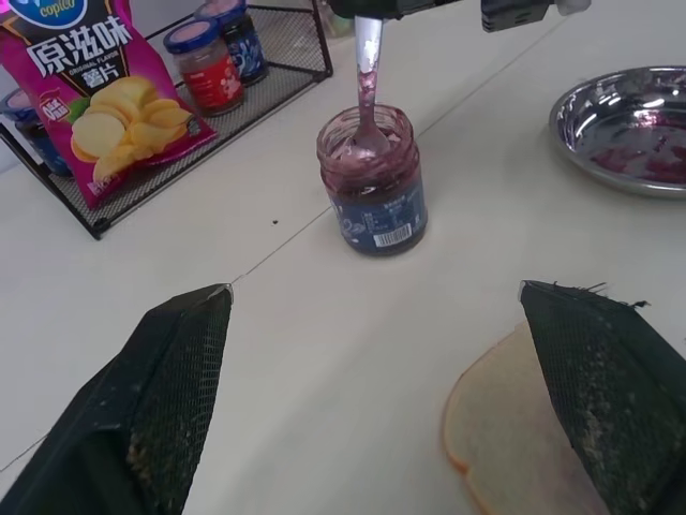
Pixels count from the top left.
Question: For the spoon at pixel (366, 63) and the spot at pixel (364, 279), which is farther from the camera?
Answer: The spot at pixel (364, 279).

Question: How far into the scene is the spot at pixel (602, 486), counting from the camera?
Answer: 7.2 centimeters.

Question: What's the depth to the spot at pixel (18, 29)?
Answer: 30.0 centimeters.

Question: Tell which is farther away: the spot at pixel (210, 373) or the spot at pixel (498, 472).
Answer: The spot at pixel (498, 472).

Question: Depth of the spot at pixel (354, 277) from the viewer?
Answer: 27.4 centimeters.

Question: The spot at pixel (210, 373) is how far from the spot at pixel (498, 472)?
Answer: 14.4 centimeters.

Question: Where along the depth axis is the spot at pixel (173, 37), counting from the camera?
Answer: 43.2 centimeters.

